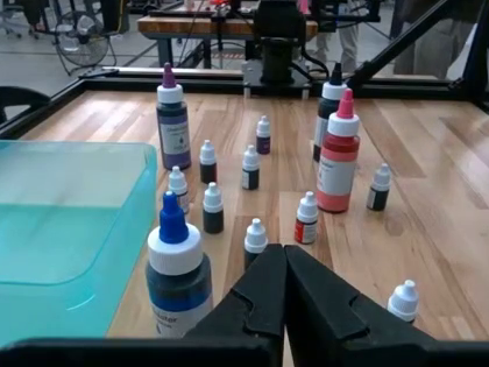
Input: To get the red-topped bottle located at (340, 147) over to the blue-capped bottle located at (177, 270), would it have to go right or left in the image? Format: JSON
Output: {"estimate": "left"}
Input: With the white cap located at (403, 301) as the goal, is the required motion of the blue-capped bottle located at (177, 270) to the left or to the right in the image? Format: JSON
Output: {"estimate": "right"}
Input: does moving the red-topped bottle located at (340, 147) to the blue-capped bottle located at (177, 270) mean bringing it closer to the camera or farther from the camera? Format: JSON
Output: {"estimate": "closer"}
Input: For the blue-capped bottle located at (177, 270) to reach the red-topped bottle located at (340, 147), which vertical direction in the image does it need to move? Format: JSON
Output: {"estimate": "up"}
Input: If you start at the red-topped bottle located at (340, 147) and move toward the white cap located at (403, 301) in the picture, do you go down or up? Format: JSON
Output: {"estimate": "down"}
